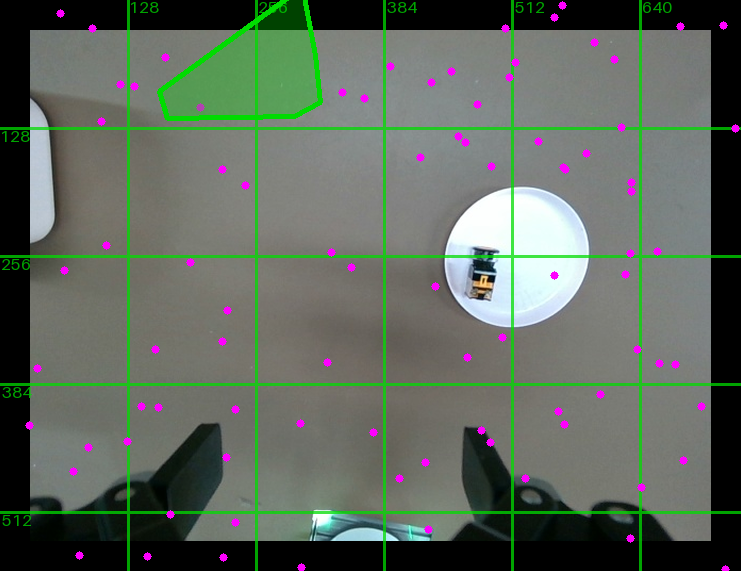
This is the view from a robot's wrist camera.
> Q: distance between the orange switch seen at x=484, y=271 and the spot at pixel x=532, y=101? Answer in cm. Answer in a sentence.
The distance of the orange switch seen at x=484, y=271 from the spot at pixel x=532, y=101 is about 21.6cm.
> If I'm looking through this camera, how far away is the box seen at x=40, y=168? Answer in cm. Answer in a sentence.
In camera coordinates, the box seen at x=40, y=168 has a depth of 53.3cm.
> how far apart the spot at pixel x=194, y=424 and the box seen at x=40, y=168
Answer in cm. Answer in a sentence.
The segment joining the spot at pixel x=194, y=424 and the box seen at x=40, y=168 has a length of 41.6cm.
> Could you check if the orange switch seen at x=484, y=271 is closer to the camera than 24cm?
no
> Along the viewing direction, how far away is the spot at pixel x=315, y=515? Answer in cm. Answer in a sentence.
The z-distance from the camera to the spot at pixel x=315, y=515 is 67.4cm.
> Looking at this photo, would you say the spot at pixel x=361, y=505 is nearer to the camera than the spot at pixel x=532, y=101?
no
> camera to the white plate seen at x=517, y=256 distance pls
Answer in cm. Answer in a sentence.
The distance between the lens and the white plate seen at x=517, y=256 is 54.7cm.
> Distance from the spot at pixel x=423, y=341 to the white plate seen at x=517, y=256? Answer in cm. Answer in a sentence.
The actual distance between the white plate seen at x=517, y=256 and the spot at pixel x=423, y=341 is close to 17.5cm.
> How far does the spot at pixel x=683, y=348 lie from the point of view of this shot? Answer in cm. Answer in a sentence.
The spot at pixel x=683, y=348 lies at roughly 57.2cm from the camera.
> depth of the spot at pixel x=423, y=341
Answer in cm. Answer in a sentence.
The image puts the spot at pixel x=423, y=341 at a depth of 58.9cm.
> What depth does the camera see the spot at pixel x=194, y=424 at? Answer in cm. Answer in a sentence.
Along the camera's viewing axis, the spot at pixel x=194, y=424 is 64.4cm out.
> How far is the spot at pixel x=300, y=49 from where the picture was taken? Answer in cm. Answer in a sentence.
The spot at pixel x=300, y=49 lies at roughly 50.3cm from the camera.
